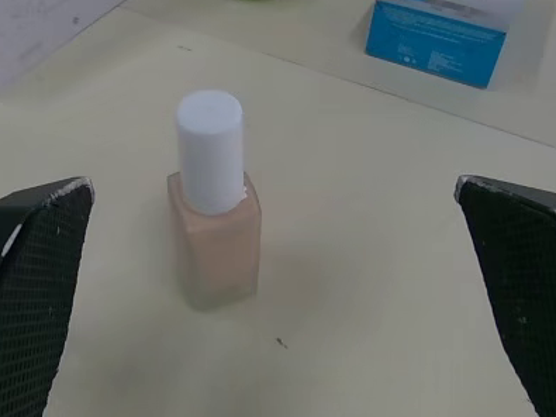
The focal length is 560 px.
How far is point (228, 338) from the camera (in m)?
0.242
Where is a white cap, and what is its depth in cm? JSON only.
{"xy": [210, 116], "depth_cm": 18.9}
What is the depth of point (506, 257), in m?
0.087
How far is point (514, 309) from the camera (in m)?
0.084
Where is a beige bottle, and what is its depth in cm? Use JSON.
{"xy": [214, 200], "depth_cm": 20.7}
